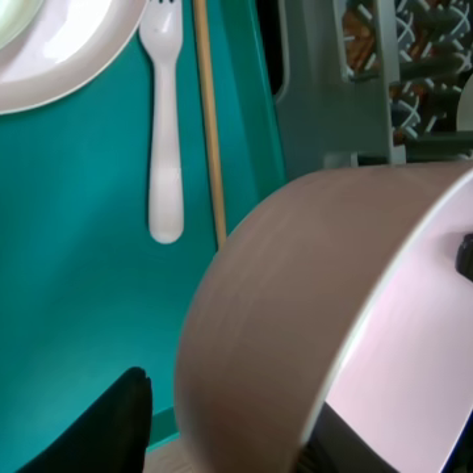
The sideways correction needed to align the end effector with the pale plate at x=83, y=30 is 6.8cm to the left.
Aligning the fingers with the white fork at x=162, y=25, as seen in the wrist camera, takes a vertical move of 7.4cm up.
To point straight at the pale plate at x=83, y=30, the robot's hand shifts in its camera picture up.
